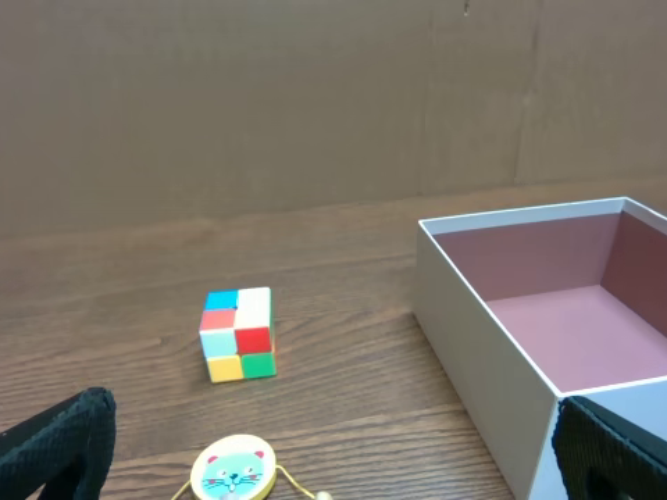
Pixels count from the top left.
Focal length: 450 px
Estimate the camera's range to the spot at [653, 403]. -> 20.8 cm
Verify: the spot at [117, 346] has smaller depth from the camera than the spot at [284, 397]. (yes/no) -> no
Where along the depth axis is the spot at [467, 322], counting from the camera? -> 28.7 cm
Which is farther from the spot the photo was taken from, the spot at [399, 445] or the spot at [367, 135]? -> the spot at [367, 135]
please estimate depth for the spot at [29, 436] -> 7.0 cm
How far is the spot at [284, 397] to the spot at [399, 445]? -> 8.9 cm
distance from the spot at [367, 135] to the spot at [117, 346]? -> 38.3 cm
